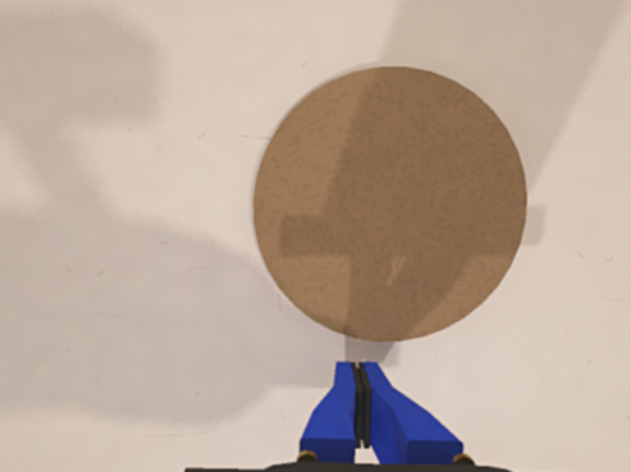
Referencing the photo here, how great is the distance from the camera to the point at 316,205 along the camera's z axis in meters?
0.15

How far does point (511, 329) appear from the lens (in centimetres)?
16.4

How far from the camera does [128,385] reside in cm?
16.2

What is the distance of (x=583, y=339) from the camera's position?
165mm

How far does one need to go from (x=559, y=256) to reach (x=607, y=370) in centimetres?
5.3

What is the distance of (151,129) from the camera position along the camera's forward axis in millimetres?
149

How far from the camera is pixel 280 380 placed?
164mm

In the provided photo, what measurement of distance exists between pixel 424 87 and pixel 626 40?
77 millimetres

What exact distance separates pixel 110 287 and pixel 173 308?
0.082 feet

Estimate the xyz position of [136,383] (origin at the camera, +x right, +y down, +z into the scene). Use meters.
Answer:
(-0.071, 0.058, 0.162)

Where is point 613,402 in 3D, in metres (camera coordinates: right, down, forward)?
(0.123, 0.069, 0.169)

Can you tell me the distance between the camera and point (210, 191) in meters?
0.15

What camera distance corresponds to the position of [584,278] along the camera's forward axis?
16.2 centimetres

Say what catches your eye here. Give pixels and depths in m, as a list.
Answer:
- coaster (389, 204): 0.151 m

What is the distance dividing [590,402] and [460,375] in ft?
0.18
